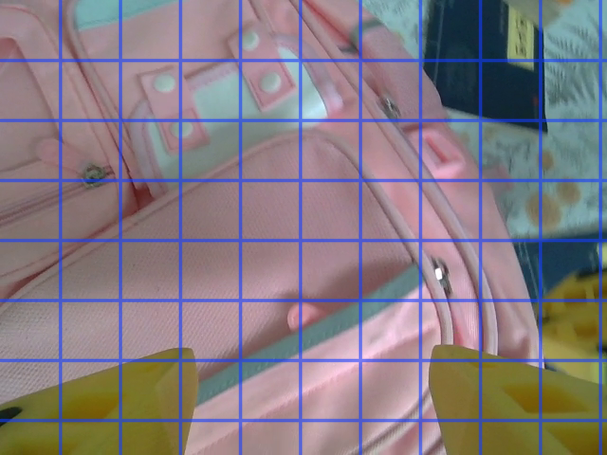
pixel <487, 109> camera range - 356 mm
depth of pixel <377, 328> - 166 mm
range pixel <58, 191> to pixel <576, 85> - 495 mm
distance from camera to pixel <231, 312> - 184 mm
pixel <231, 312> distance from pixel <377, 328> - 72 mm
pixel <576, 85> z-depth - 400 mm
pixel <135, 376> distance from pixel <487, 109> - 380 mm
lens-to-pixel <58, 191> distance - 203 mm
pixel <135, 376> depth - 75 mm
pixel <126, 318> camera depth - 194 mm
